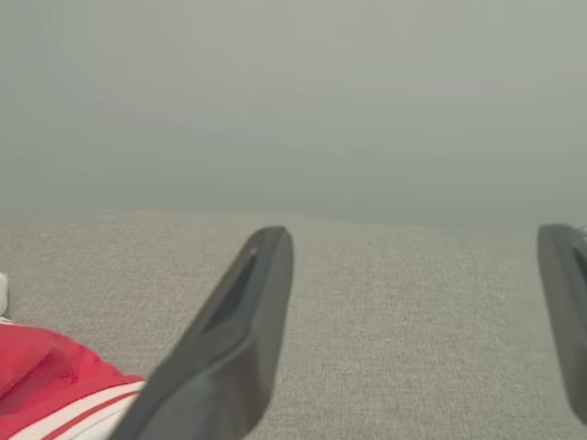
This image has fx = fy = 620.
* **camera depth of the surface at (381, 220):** 78.2 cm
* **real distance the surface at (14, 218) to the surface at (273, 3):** 33.3 cm
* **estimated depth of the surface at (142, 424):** 7.4 cm
